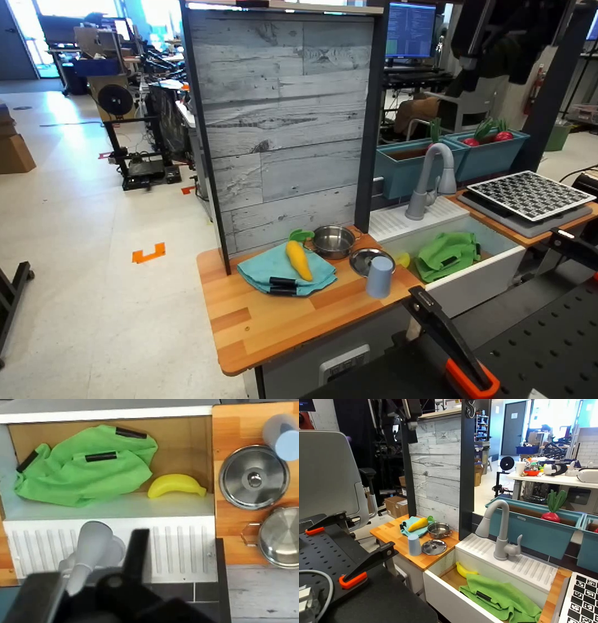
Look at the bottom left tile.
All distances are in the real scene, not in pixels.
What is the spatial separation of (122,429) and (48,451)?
13.3 centimetres

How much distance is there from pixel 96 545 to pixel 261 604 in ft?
0.802

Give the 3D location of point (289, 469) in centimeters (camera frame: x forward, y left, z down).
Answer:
(52.0, -19.5, -5.8)

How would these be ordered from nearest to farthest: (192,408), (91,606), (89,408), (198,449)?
(91,606) < (192,408) < (89,408) < (198,449)

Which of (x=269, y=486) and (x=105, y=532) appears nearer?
(x=269, y=486)

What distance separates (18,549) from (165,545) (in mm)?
240

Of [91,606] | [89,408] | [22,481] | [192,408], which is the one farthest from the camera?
[22,481]

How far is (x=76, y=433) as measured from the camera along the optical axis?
64.6 centimetres

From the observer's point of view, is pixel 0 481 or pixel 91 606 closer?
pixel 91 606

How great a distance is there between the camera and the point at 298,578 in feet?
1.779

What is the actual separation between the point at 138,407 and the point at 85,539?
0.205 m

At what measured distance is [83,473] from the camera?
0.644 metres

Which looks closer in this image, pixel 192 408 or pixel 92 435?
pixel 192 408

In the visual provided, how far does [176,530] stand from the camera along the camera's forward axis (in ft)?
1.927

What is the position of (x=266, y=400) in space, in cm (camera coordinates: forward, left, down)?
(50.6, -15.9, -15.0)

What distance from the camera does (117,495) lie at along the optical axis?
681 mm

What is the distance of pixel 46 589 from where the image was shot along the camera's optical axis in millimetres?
107

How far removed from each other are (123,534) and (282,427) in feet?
0.935

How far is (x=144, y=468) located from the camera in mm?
613

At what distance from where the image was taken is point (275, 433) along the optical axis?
1.490 feet

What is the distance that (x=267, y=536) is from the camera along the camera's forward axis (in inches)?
21.83

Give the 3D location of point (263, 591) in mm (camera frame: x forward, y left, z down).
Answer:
(528, -159, 113)
